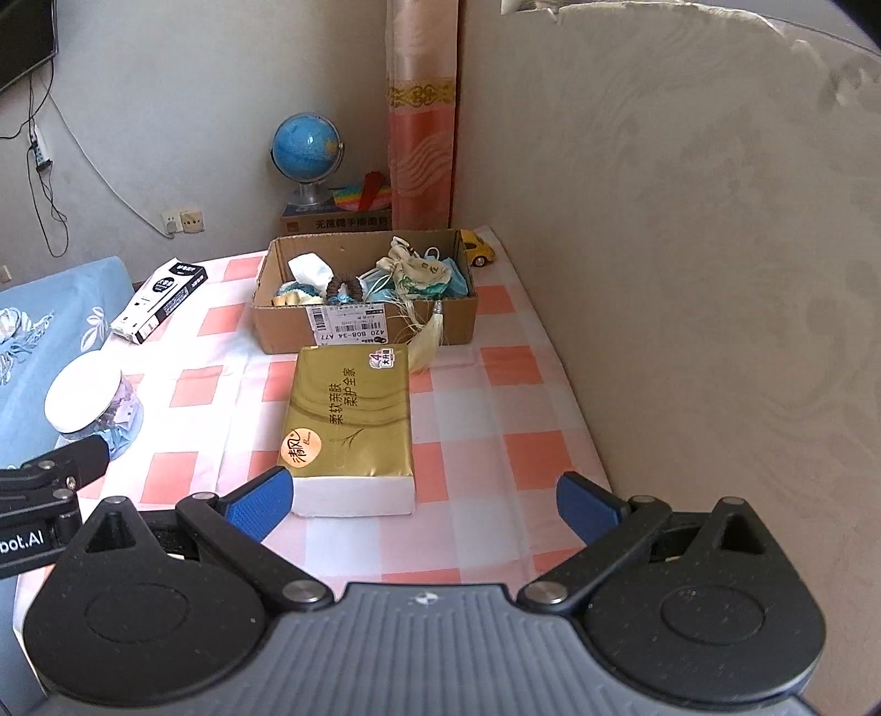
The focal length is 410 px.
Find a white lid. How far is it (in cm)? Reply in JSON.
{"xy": [83, 389], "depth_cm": 29.0}
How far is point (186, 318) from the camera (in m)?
0.469
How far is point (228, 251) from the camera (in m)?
1.343
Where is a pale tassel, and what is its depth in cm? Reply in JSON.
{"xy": [423, 344], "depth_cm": 38.5}
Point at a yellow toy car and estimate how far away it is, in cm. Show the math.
Position in the image: (478, 252)
Edge pixels: (473, 232), (484, 264)
Apparent size = √((484 − 473)² + (264 − 232)²) = 34 px
True size ≈ 4.7 cm
Distance = focal length × true size / apparent size = 410 × 4.7 / 34 = 56.7 cm
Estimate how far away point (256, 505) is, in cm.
10.6
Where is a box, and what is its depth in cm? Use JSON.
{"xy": [172, 282], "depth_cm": 49.2}
